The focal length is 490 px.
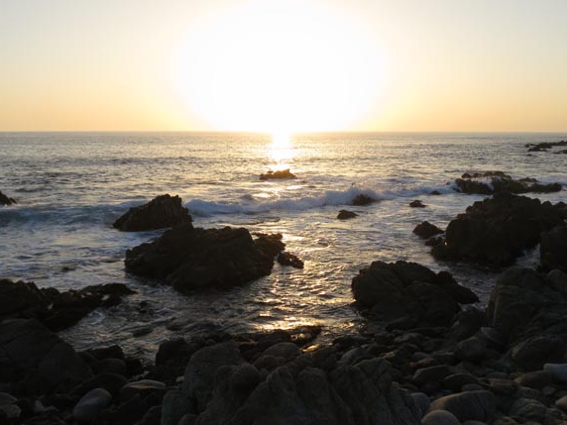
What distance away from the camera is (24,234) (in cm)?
2598

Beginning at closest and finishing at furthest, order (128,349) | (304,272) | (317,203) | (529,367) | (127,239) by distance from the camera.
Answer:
1. (529,367)
2. (128,349)
3. (304,272)
4. (127,239)
5. (317,203)

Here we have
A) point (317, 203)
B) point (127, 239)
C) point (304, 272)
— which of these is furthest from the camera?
point (317, 203)

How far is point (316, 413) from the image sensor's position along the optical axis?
17.8 feet

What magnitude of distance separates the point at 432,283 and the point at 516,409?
7.69 meters

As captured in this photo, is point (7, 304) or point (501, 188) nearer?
point (7, 304)

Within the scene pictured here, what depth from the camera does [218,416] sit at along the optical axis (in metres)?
5.70

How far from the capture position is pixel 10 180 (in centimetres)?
4919

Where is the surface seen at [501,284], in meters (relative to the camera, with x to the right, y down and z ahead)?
(5.00, 1.66, 10.98)

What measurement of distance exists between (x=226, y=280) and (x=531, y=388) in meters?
11.3

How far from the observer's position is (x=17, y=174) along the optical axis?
5491 centimetres

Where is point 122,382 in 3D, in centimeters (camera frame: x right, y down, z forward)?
(-315, 334, 970)

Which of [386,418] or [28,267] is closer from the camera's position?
[386,418]

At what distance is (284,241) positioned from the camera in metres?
24.2

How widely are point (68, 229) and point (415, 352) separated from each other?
22512mm

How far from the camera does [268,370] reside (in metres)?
6.39

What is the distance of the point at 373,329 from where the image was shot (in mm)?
12595

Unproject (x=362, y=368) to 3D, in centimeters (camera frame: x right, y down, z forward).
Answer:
(101, 200, 619)

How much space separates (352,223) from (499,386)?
2123 cm

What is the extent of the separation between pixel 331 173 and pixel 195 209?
28863 mm

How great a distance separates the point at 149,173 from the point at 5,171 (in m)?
16.2

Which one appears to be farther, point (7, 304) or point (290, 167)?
point (290, 167)

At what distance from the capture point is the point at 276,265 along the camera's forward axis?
19.4m
